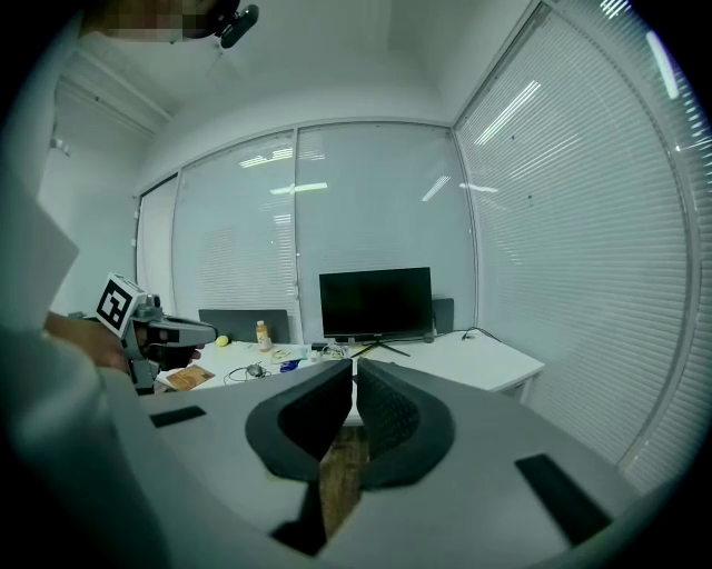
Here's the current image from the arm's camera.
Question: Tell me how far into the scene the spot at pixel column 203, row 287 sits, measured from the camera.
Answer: 106.0 cm

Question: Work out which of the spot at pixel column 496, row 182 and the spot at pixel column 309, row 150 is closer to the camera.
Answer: The spot at pixel column 496, row 182

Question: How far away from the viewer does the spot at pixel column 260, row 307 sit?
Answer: 106.2 cm

